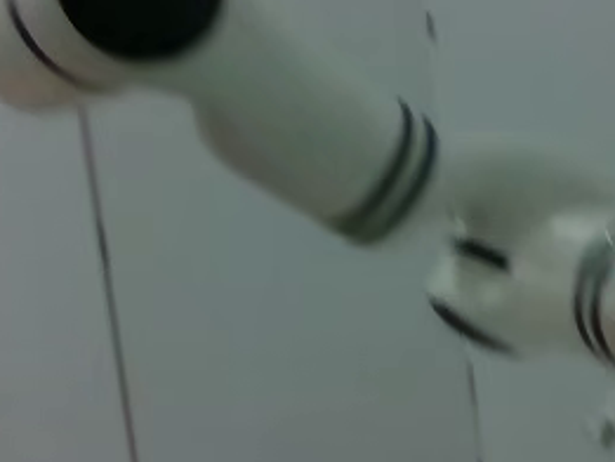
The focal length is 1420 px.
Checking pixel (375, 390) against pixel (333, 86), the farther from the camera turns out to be pixel (375, 390).
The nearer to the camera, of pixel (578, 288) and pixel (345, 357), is pixel (578, 288).
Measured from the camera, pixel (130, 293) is 1.71 m away.
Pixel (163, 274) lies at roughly 1.71 m from the camera.
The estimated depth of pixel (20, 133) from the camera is 1.70 m.
